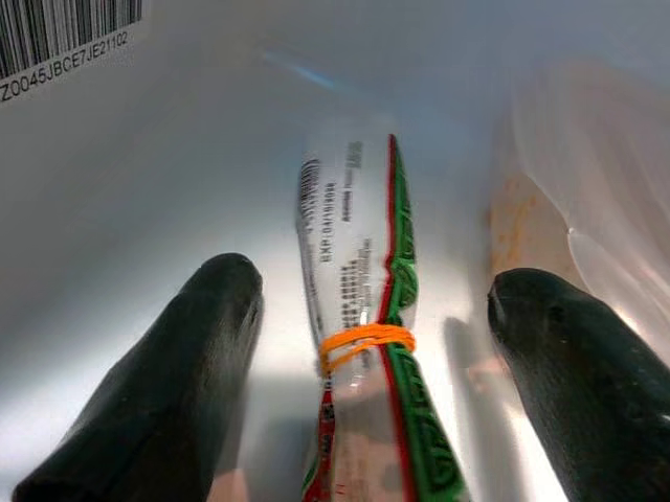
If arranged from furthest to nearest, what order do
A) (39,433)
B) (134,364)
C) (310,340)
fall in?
(310,340) > (39,433) > (134,364)

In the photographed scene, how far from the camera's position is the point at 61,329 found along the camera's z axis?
0.323 feet

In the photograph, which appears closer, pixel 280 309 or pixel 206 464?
pixel 206 464

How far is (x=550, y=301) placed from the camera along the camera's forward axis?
0.078 meters

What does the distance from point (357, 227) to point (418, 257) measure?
3.4 cm

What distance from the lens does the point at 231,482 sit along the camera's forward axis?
3.66 inches

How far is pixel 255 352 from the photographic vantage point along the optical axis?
10.8cm

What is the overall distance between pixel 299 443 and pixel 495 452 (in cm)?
5.1

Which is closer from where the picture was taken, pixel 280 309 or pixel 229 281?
pixel 229 281

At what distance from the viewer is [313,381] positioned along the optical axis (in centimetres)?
10.8

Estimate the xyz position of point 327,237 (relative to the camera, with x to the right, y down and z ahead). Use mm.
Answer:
(-2, -2, 115)

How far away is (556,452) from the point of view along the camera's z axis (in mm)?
74

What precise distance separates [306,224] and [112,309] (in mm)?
54

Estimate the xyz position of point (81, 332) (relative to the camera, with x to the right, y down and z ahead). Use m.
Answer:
(-0.060, 0.020, 0.099)

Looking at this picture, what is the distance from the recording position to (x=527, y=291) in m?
0.085

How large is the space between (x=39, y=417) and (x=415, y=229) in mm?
115

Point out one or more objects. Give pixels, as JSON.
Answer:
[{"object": "orange rubber band", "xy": [361, 337]}, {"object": "slim clear packet", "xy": [361, 315]}]

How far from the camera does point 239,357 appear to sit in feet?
0.275
